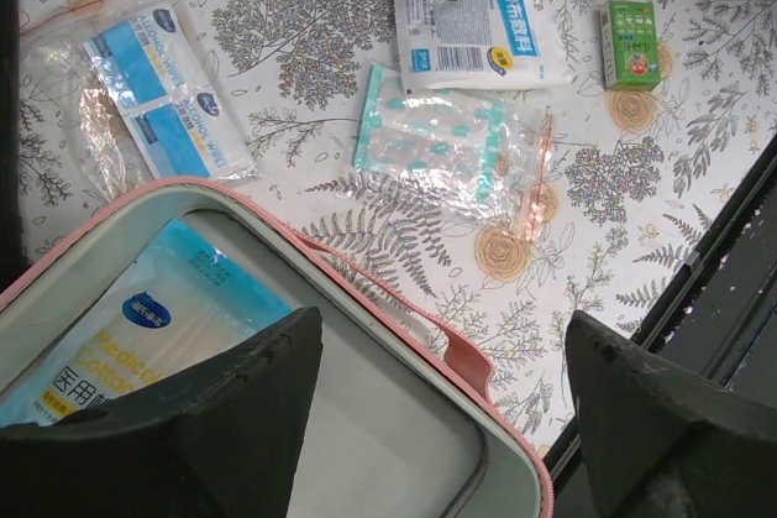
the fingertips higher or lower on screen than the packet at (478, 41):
Lower.
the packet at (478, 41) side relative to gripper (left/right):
Right.
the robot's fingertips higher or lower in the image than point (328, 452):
Higher.
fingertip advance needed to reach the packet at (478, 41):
236 millimeters.
